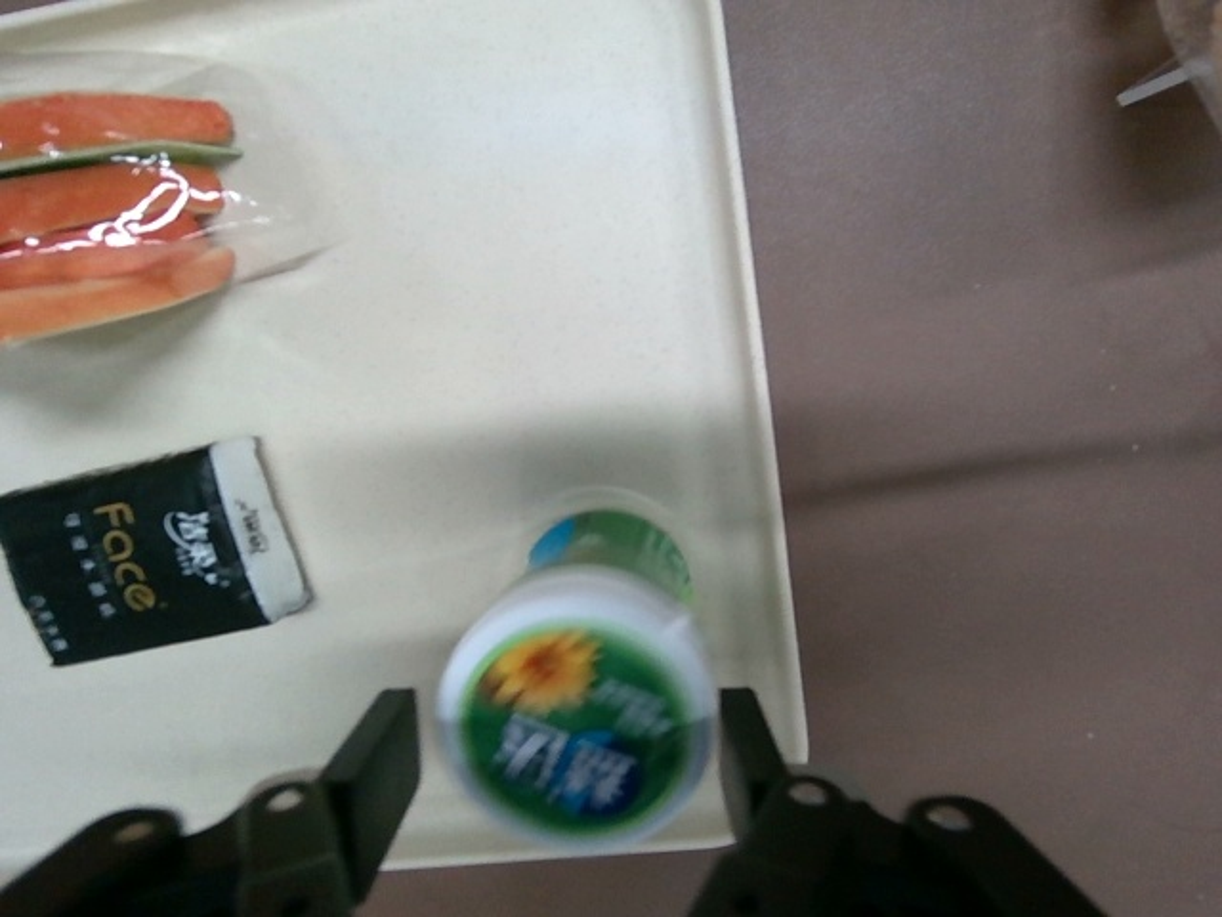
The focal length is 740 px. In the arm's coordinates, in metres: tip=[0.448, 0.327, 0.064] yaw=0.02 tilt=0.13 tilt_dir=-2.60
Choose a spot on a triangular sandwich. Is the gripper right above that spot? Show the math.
Triangular sandwich: pixel (115, 213)
Going straight down, the gripper lands at: (573, 712)
Gap right in the picture ≈ -0.116 m
Gap up in the picture ≈ 0.109 m
Picture right, in the arm's axes = (cos(yaw), sin(yaw)) = (cos(0.02), sin(0.02)) = (1.000, 0.020)
Picture up, in the arm's axes = (-sin(yaw), cos(yaw)) = (-0.020, 1.000)
Move = gap right × picture right + gap up × picture up = -0.116 × (1.000, 0.020) + 0.109 × (-0.020, 1.000) = (-0.118, 0.107) m
Target = tip + move = (0.448, 0.327) + (-0.118, 0.107) = (0.330, 0.434) m
Length of the move = √((-0.118)² + 0.107²) = 0.159 m
Lined up (within 0.02 m)? 0.159 ≥ 0.02, so no
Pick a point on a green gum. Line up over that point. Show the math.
Green gum: pixel (575, 707)
Going straight down, the gripper lands at: (573, 712)
Gap right in the picture ≈ 0.004 m
Gap up in the picture ≈ 0.011 m
Picture right, in the arm's axes = (cos(yaw), sin(yaw)) = (cos(0.02), sin(0.02)) = (1.000, 0.020)
Picture up, in the arm's axes = (-sin(yaw), cos(yaw)) = (-0.020, 1.000)
Move = gap right × picture right + gap up × picture up = 0.004 × (1.000, 0.020) + 0.011 × (-0.020, 1.000) = (0.004, 0.011) m
Target = tip + move = (0.448, 0.327) + (0.004, 0.011) = (0.452, 0.338) m
Length of the move = √(0.004² + 0.011²) = 0.012 m
Lined up to begin with (within 0.02 m)? 0.012 < 0.02, so yes
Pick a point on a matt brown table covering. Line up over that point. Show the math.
Matt brown table covering: pixel (993, 383)
Going straight down, the gripper lands at: (573, 712)
Gap right in the picture ≈ 0.108 m
Gap up in the picture ≈ 0.061 m
Picture right, in the arm's axes = (cos(yaw), sin(yaw)) = (cos(0.02), sin(0.02)) = (1.000, 0.020)
Picture up, in the arm's axes = (-sin(yaw), cos(yaw)) = (-0.020, 1.000)
Move = gap right × picture right + gap up × picture up = 0.108 × (1.000, 0.020) + 0.061 × (-0.020, 1.000) = (0.107, 0.063) m
Target = tip + move = (0.448, 0.327) + (0.107, 0.063) = (0.555, 0.390) m
Length of the move = √(0.107² + 0.063²) = 0.124 m
Lined up to begin with (within 0.02 m)? 0.124 ≥ 0.02, so no
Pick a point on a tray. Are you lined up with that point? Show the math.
Tray: pixel (573, 289)
Going straight down, the gripper lands at: (573, 712)
Gap right in the picture ≈ -0.009 m
Gap up in the picture ≈ 0.089 m
Picture right, in the arm's axes = (cos(yaw), sin(yaw)) = (cos(0.02), sin(0.02)) = (1.000, 0.020)
Picture up, in the arm's axes = (-sin(yaw), cos(yaw)) = (-0.020, 1.000)
Move = gap right × picture right + gap up × picture up = -0.009 × (1.000, 0.020) + 0.089 × (-0.020, 1.000) = (-0.011, 0.089) m
Target = tip + move = (0.448, 0.327) + (-0.011, 0.089) = (0.437, 0.416) m
Length of the move = √((-0.011)² + 0.089²) = 0.090 m
Lined up (within 0.02 m)? 0.090 ≥ 0.02, so no
